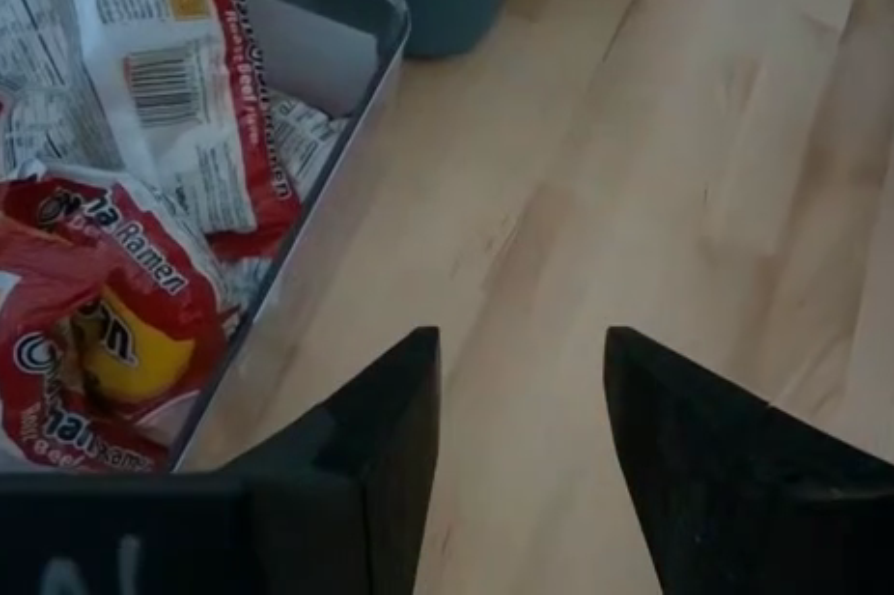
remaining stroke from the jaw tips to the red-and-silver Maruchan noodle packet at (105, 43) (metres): 0.126
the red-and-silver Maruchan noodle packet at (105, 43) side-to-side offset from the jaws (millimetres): left 137
